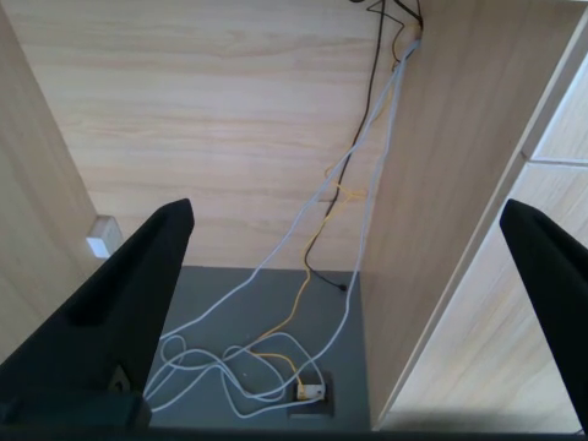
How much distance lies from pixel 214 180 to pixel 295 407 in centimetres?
58.4

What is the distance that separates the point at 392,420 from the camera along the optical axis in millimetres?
816

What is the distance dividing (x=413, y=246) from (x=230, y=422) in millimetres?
641

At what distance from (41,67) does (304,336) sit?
845 millimetres

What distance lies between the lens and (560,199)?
1.228 feet

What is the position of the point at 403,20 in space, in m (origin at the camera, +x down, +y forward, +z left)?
(-0.351, 0.732, -0.194)

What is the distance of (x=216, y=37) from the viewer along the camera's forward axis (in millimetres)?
797

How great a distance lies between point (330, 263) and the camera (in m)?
1.230

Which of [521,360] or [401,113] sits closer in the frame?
[521,360]

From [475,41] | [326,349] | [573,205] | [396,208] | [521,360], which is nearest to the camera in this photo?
[573,205]

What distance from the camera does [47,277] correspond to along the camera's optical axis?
3.081 feet

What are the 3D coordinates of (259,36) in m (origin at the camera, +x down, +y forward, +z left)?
(-0.341, 0.790, 0.063)

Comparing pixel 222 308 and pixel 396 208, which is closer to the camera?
pixel 396 208

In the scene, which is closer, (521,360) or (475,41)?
(475,41)

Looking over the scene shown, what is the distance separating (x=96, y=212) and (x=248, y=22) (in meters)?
0.647

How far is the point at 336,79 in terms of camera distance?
2.728 feet

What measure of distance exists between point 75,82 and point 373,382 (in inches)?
36.04

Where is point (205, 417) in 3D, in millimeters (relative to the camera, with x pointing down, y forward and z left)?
(471, 1002, 210)

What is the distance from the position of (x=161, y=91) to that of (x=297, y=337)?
0.684m

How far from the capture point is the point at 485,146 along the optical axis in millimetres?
433

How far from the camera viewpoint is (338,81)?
835 millimetres

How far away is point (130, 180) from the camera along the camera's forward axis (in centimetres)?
105.8

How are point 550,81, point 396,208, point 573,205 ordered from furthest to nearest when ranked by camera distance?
point 396,208, point 573,205, point 550,81
